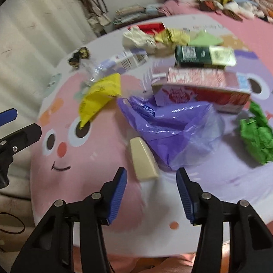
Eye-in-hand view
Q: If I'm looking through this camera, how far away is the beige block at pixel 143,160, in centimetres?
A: That's 15.4 centimetres.
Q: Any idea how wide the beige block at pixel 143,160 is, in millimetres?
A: Roughly 27 millimetres.
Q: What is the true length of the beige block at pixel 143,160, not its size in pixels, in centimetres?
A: It's 5.6 centimetres long.
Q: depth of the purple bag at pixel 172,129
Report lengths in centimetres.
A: Looks like 14.6 centimetres.
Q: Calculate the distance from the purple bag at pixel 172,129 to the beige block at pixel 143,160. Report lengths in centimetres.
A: roughly 5.0 centimetres
